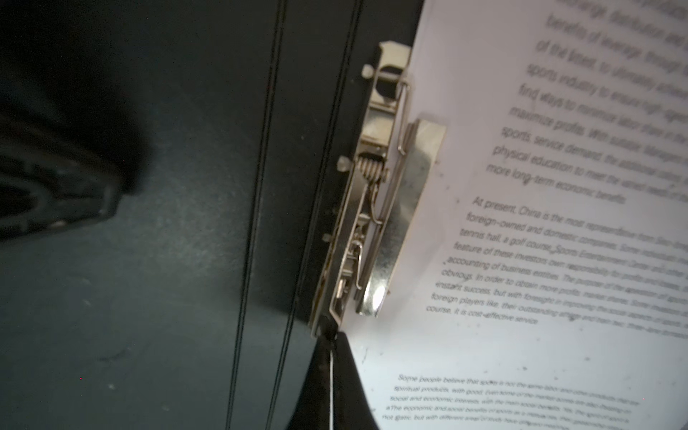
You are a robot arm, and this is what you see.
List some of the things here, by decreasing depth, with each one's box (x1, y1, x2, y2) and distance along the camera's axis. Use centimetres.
white printed paper: [344, 0, 688, 430], 9.6 cm
metal lever clip: [310, 42, 445, 336], 7.5 cm

